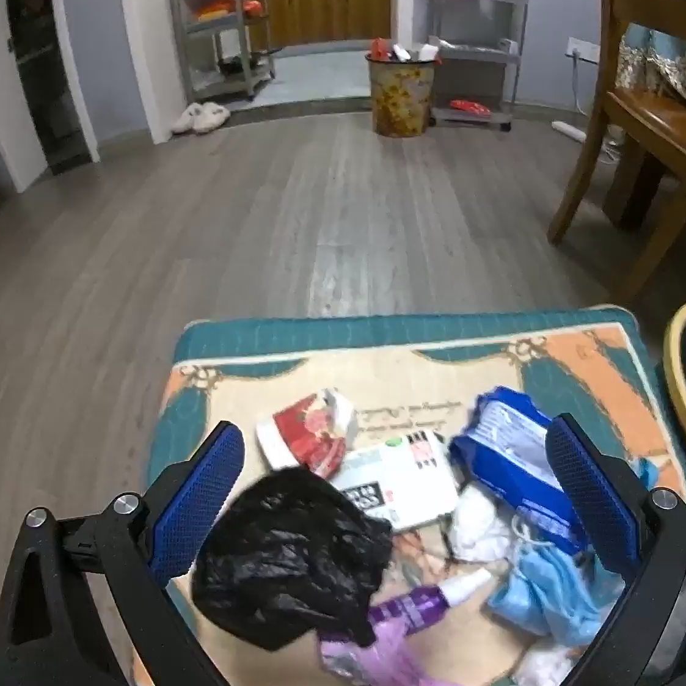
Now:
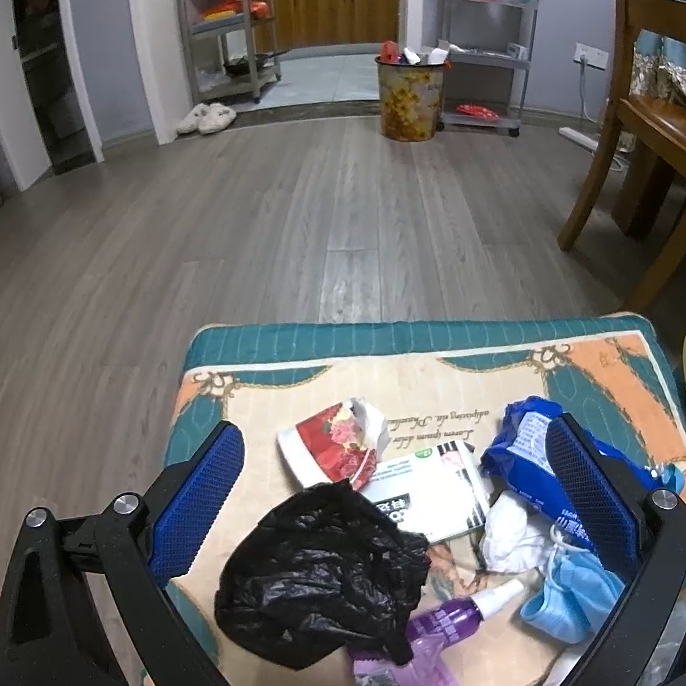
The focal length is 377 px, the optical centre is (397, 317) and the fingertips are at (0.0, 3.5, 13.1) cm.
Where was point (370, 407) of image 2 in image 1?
[340, 397]
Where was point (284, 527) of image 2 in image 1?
[252, 508]
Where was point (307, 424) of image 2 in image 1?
[284, 414]
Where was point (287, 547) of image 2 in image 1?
[256, 528]
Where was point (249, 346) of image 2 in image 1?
[232, 340]
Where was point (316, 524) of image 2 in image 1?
[282, 505]
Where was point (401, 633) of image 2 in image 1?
[362, 614]
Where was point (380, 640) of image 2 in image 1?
[344, 621]
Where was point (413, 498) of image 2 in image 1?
[382, 486]
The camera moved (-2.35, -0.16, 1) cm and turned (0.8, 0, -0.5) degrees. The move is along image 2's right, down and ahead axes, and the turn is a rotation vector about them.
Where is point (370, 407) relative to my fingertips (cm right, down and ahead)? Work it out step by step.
Match in image 1: (340, 397)
Lens distortion: small
Corrected for the turn = (340, 397) rotated by (-0.8, 0, 0.5) degrees = (339, 402)
Parallax in x = 339 − 370 = -31 px
Pixels from centre = 339 − 397 = -58 px
Depth = (focal length × move right − pixels from centre × move ahead) ÷ parallax = (377 × (-2.35) − (-58) × 1) ÷ (-31) = (-885.95 − (-58)) ÷ (-31) = -827.95 ÷ (-31) = 26.7 cm
Right of the camera ≈ -2.0 cm
Down from the camera ≈ 6.5 cm
From the fingertips = (right, down, depth) − fingertips = (-2.0, 6.5, 26.7) − (0.0, 3.5, 13.1) = (-2.0, 3.0, 13.6) cm
Between the fingers? no
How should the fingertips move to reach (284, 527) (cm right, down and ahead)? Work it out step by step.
Match in image 1: (252, 508)
Lens distortion: too large to triangulate
Depth by eye ≈ 17.3 cm
Right of the camera ≈ -6.1 cm
Down from the camera ≈ 11.3 cm
From the fingertips = (right, down, depth) − fingertips = (-6.1, 11.3, 17.3) − (0.0, 3.5, 13.1) = (-6.1, 7.8, 4.2) cm
Between the fingers? no
